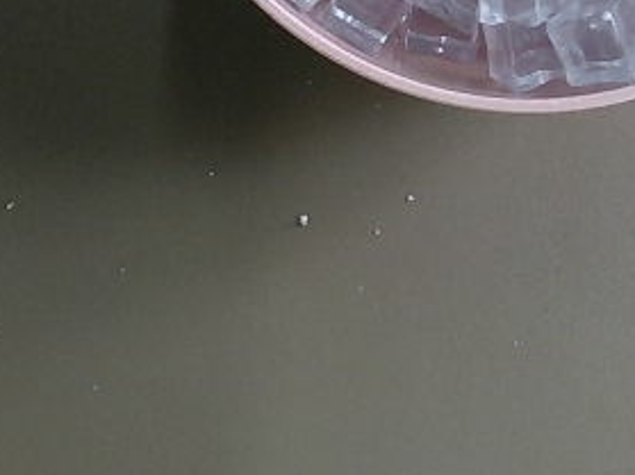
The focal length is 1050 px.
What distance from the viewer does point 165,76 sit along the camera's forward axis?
370 millimetres

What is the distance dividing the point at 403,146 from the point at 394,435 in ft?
0.330

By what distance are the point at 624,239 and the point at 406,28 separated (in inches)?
4.44

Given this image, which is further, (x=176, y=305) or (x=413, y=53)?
(x=176, y=305)

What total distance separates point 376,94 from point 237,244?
71 millimetres

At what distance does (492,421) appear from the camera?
1.191ft

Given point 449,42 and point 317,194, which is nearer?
point 449,42

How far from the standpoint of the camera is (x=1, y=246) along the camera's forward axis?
37.4 centimetres

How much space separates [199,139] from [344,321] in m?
0.080

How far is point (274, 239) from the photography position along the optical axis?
36.8 centimetres

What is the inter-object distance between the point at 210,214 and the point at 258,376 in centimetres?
5.8

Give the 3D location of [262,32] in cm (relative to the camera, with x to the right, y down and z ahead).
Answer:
(-1.9, -7.1, 36.8)

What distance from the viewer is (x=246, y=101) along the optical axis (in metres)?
0.368

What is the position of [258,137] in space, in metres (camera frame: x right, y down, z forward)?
(-0.020, -0.035, 0.368)

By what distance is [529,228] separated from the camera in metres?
0.362

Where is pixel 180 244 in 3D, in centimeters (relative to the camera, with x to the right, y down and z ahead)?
(-4.6, 0.2, 37.0)

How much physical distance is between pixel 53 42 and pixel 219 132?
2.53 inches

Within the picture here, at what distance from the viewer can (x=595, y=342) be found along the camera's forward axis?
0.360 metres

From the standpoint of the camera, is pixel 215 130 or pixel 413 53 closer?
pixel 413 53

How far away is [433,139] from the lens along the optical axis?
1.195 feet

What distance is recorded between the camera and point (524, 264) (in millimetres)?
362
